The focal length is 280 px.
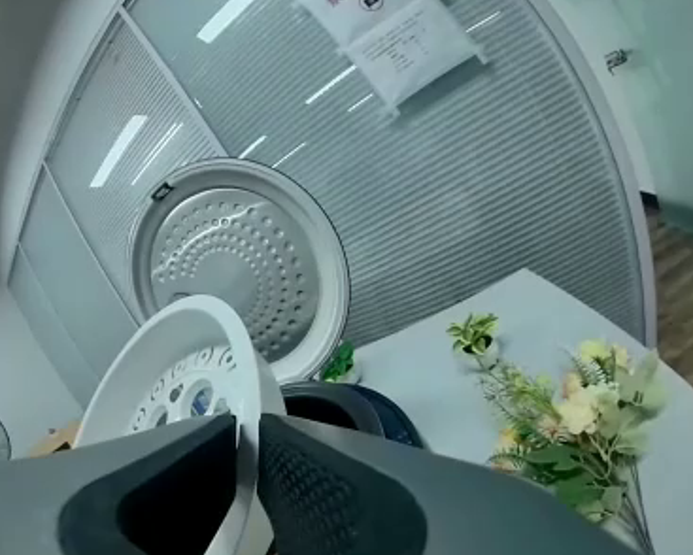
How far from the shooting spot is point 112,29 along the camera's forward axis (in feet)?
2.456

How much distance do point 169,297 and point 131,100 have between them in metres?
1.196

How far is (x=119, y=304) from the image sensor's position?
1.321 m

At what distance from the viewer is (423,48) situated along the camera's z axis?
0.721 m

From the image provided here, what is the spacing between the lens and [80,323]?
1.516 metres

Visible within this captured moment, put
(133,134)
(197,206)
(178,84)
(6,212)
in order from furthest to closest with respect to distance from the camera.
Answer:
(6,212) > (133,134) > (178,84) > (197,206)

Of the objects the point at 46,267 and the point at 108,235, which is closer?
the point at 108,235

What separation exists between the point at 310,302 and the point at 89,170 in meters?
1.582

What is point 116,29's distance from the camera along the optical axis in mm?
748

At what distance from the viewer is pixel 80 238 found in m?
1.207

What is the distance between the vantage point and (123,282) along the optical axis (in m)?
1.255

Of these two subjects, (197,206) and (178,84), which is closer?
(197,206)

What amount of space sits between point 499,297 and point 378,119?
1.916 ft

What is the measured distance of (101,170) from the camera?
102.0 centimetres

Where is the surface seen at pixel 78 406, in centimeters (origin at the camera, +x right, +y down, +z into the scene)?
(-288.0, 154.4, 210.2)

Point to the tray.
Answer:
(174,372)

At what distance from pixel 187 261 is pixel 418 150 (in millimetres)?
775

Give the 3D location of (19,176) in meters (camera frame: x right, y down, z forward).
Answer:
(-2.301, -0.795, 1.124)
